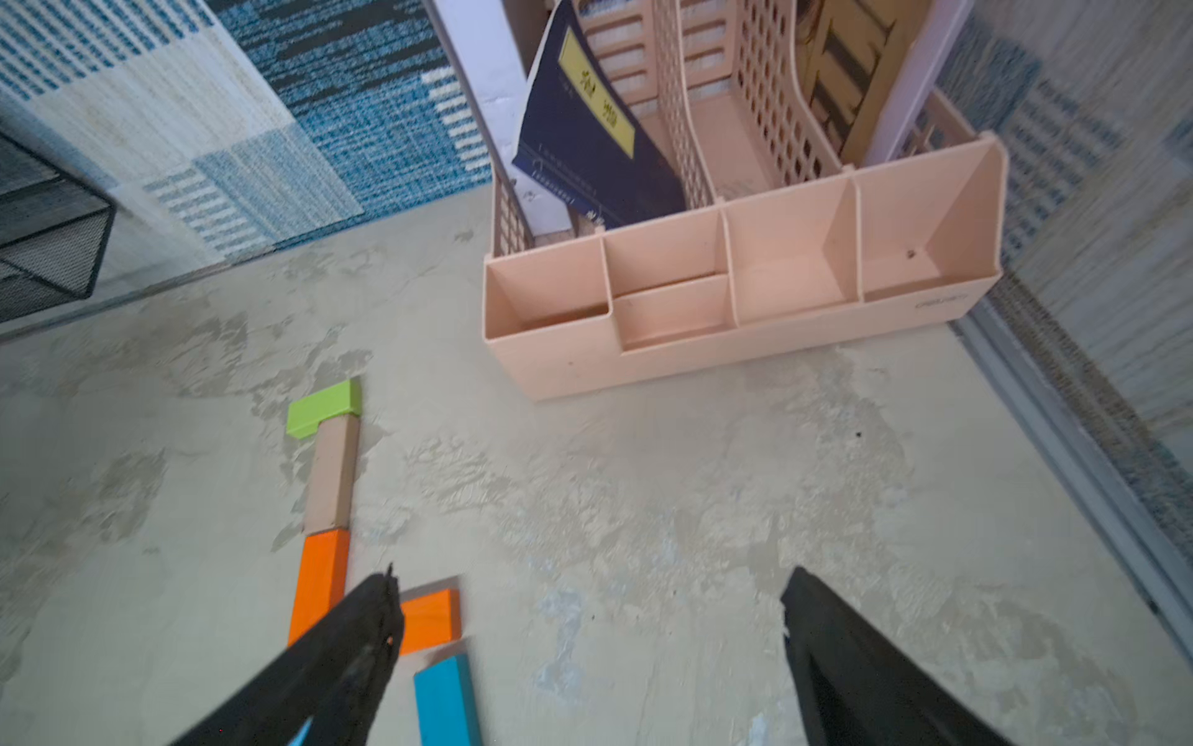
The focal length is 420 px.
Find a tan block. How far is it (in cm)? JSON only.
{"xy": [337, 439], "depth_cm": 35.4}
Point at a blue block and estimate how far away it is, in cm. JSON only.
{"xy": [449, 700], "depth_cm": 24.9}
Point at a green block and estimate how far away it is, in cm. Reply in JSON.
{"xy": [333, 402], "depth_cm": 37.1}
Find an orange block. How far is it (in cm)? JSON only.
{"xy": [432, 612], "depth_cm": 27.5}
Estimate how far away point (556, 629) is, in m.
0.268
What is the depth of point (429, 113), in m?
0.468
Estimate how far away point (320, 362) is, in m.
0.419
